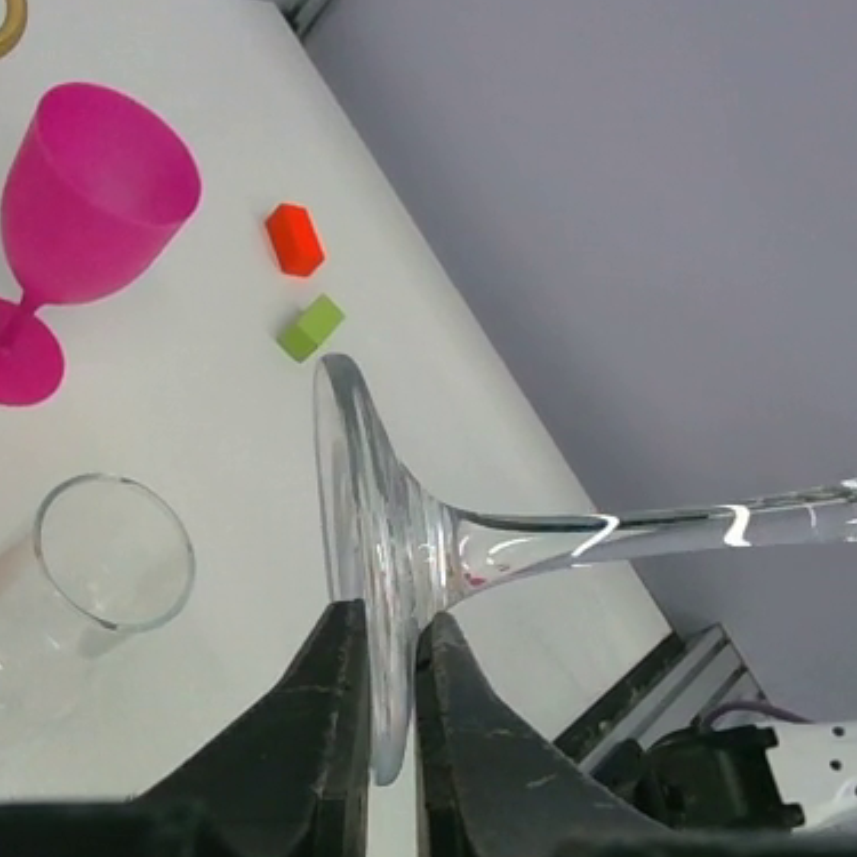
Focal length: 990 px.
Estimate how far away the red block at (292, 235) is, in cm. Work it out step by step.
Real size ≈ 5.8 cm
Endpoints: (282, 204), (307, 275)
Size in the image = √((307 − 282)² + (275 − 204)²) = 75 px
Depth = focal length × real size ÷ size in the image = 990 × 5.8 ÷ 75 = 76.6 cm
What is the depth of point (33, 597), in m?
0.261
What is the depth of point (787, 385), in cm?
82.0
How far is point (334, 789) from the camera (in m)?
0.089
